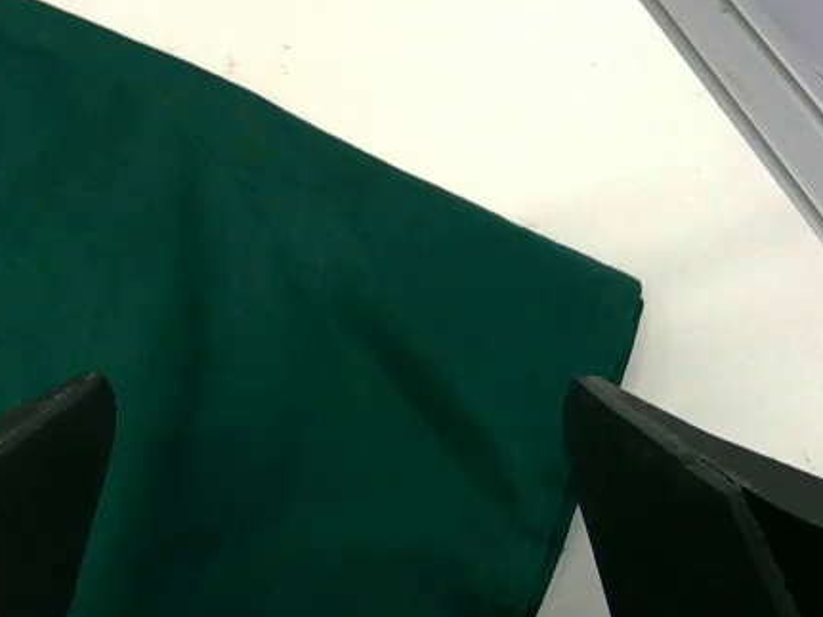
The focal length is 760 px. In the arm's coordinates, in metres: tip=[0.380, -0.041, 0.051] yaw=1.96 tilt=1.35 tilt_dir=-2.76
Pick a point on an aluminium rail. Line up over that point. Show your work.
Aluminium rail: pixel (743, 42)
Where the gripper would land: (319, 440)
Gap right in the picture ≈ 0.165 m
Gap up in the picture ≈ 0.169 m
Picture right, in the arm's axes = (cos(yaw), sin(yaw)) = (cos(1.96), sin(1.96)) = (-0.379, 0.925)
Picture up, in the arm's axes = (-sin(yaw), cos(yaw)) = (-0.925, -0.379)
Move = gap right × picture right + gap up × picture up = 0.165 × (-0.379, 0.925) + 0.169 × (-0.925, -0.379) = (-0.219, 0.089) m
New position = tip + move = (0.380, -0.041) + (-0.219, 0.089) = (0.161, 0.048) m
Distance to move = √((-0.219)² + 0.089²) = 0.236 m
Lined up before moving (within 0.02 m)? 0.236 ≥ 0.02, so no
